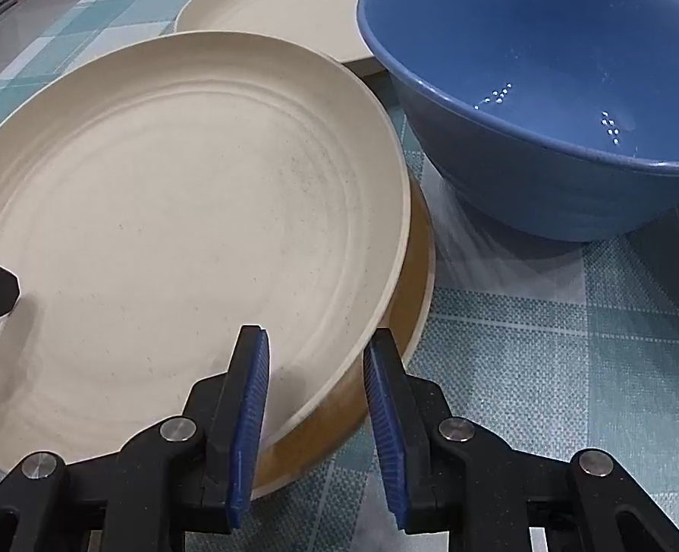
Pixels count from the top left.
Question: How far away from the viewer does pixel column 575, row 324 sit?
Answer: 6.7 inches

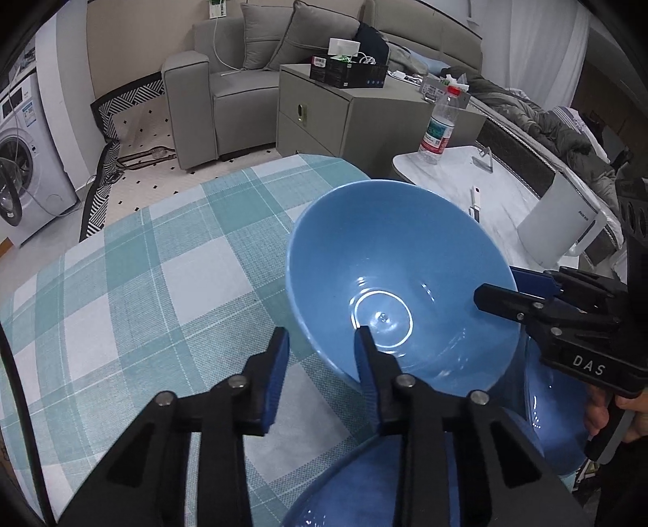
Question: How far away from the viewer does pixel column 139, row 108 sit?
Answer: 40.2 inches

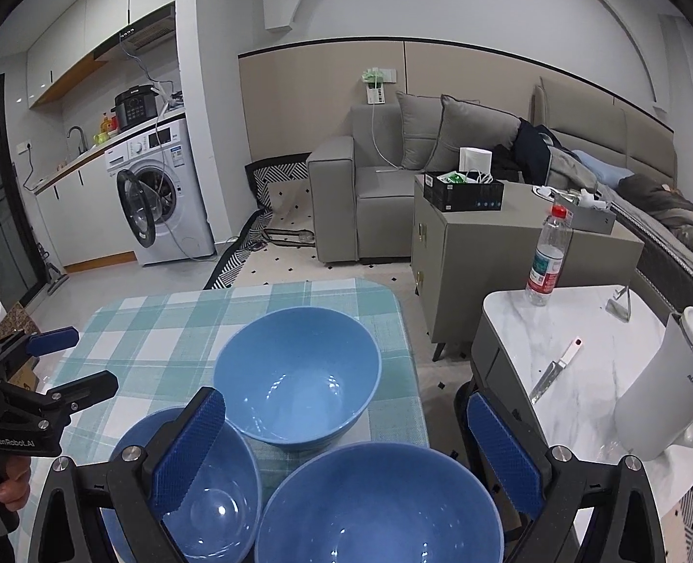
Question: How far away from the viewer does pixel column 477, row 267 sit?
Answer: 26.2 inches

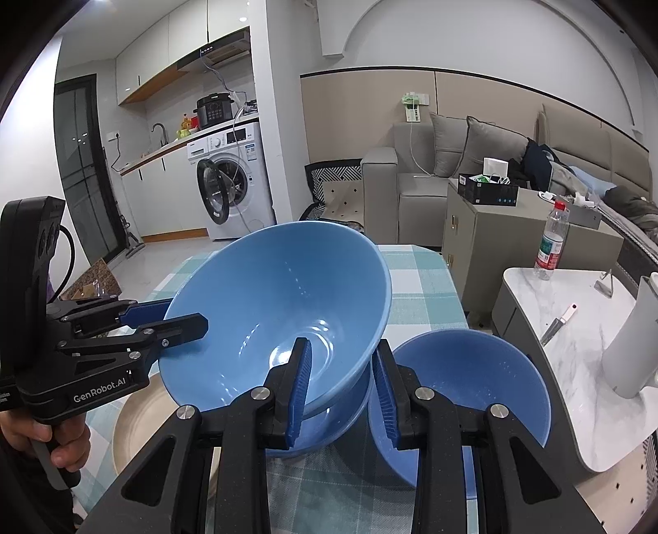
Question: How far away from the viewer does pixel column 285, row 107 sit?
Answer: 52.9 inches

